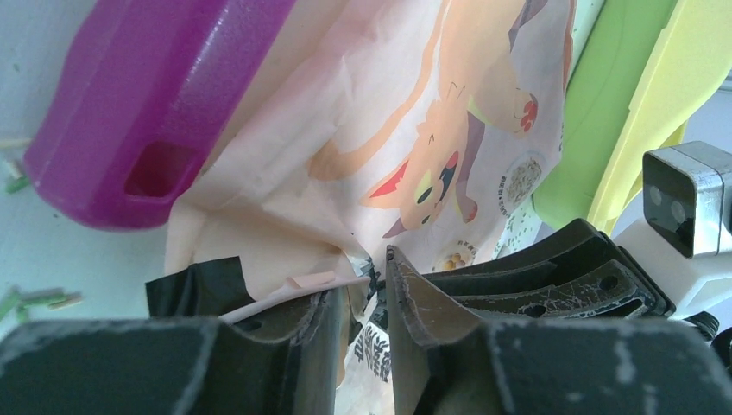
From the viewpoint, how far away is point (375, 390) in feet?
0.827

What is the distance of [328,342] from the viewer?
8.8 centimetres

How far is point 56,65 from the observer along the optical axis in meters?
0.069

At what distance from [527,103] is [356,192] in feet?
0.468

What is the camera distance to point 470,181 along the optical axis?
23.5 cm

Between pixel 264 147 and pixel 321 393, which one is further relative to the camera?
pixel 264 147

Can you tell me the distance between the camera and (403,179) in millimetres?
165

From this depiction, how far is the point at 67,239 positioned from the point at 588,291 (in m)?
0.188

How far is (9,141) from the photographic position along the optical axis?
6.8 cm

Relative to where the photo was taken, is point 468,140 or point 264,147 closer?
point 264,147

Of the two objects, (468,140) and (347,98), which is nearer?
(347,98)

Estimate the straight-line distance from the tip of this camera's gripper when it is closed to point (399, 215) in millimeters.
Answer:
37

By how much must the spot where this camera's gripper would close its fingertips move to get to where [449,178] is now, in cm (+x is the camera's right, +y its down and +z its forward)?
(4.8, -3.5, 6.4)

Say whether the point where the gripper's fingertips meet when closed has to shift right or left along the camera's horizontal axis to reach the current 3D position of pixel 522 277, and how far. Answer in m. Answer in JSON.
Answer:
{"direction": "right", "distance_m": 0.083}

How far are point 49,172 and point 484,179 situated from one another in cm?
22.1

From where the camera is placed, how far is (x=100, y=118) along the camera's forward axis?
6.1 cm

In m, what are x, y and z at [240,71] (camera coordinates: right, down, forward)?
(-0.024, -0.025, 0.068)

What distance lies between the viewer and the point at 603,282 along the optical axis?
0.541 feet

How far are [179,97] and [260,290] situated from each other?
0.064m

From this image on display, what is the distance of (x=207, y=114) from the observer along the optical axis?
0.223 ft

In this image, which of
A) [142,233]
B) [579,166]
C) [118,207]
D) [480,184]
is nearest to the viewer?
[118,207]

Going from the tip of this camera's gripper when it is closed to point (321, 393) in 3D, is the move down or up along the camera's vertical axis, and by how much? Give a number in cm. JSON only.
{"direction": "down", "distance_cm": 2.0}

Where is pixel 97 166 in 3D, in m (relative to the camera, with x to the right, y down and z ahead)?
(-0.046, -0.007, 0.062)

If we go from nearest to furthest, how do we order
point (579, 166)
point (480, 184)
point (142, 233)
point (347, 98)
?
point (142, 233) → point (347, 98) → point (480, 184) → point (579, 166)

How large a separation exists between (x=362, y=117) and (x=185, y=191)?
0.224 feet

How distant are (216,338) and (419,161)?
0.145 m

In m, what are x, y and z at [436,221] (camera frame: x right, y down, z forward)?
(0.042, 0.008, 0.227)
